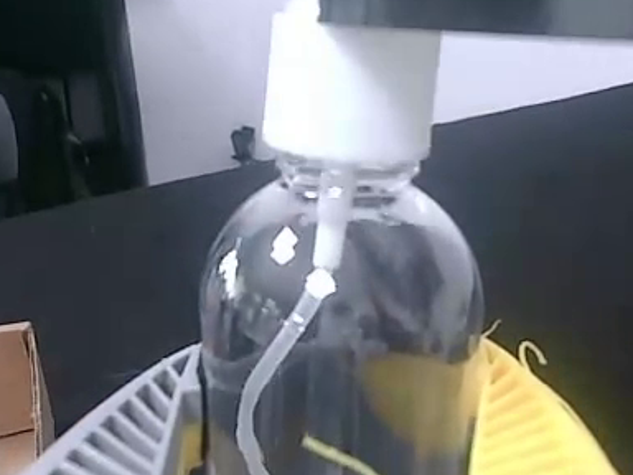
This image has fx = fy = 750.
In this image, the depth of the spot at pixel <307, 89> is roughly 4 in.
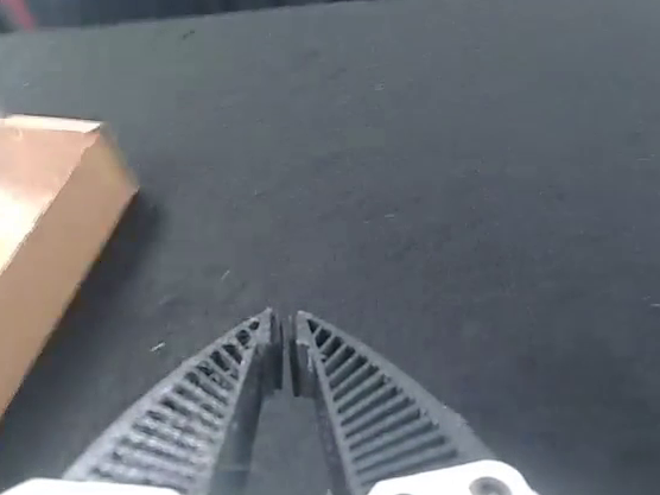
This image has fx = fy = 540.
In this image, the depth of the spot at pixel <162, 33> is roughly 15 in.
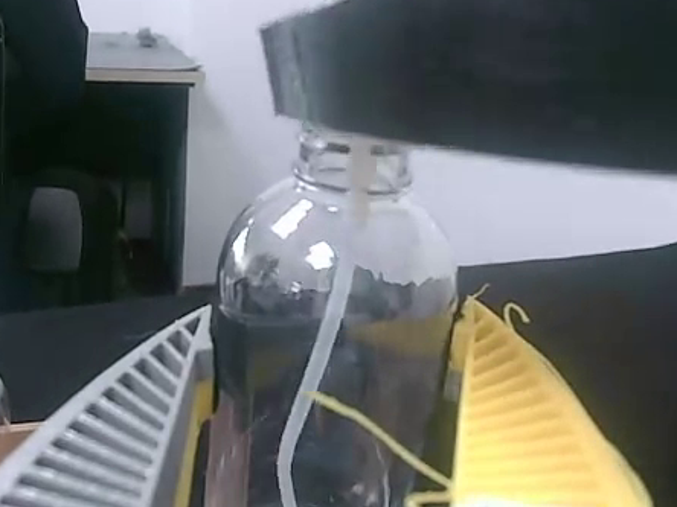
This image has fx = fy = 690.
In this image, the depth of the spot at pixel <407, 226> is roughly 4 in.
